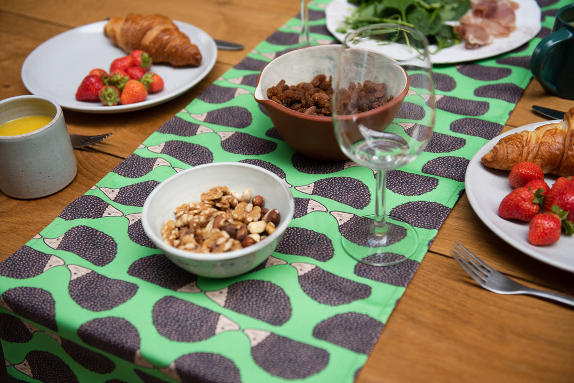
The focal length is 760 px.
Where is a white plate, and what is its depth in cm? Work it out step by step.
Location: (99, 51)
Edge pixels: (22, 68), (213, 64)
Size in pixels = sqrt((213 - 22)**2 + (68 - 64)**2) = 191 px
Actual size ~ 22.9 cm
Depth = focal length * actual size / size in pixels = 760 * 22.9 / 191 = 91.1 cm
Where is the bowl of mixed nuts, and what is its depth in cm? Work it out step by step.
Location: (219, 217)
Edge pixels: (143, 226), (293, 208)
Size in pixels = sqrt((293 - 143)**2 + (226 - 208)**2) = 151 px
Actual size ~ 12.6 cm
Depth = focal length * actual size / size in pixels = 760 * 12.6 / 151 = 63.4 cm
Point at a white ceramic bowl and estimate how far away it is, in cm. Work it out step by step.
Location: (192, 193)
Edge pixels: (142, 223), (293, 206)
Size in pixels = sqrt((293 - 142)**2 + (223 - 206)**2) = 152 px
Actual size ~ 12.9 cm
Depth = focal length * actual size / size in pixels = 760 * 12.9 / 152 = 64.5 cm
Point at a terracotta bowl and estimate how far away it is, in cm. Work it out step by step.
Location: (311, 125)
Edge pixels: (254, 94), (399, 107)
Size in pixels = sqrt((399 - 254)**2 + (107 - 94)**2) = 146 px
Actual size ~ 13.9 cm
Depth = focal length * actual size / size in pixels = 760 * 13.9 / 146 = 72.4 cm
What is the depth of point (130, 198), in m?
0.72
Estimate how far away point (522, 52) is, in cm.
91.3
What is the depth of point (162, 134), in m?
0.81
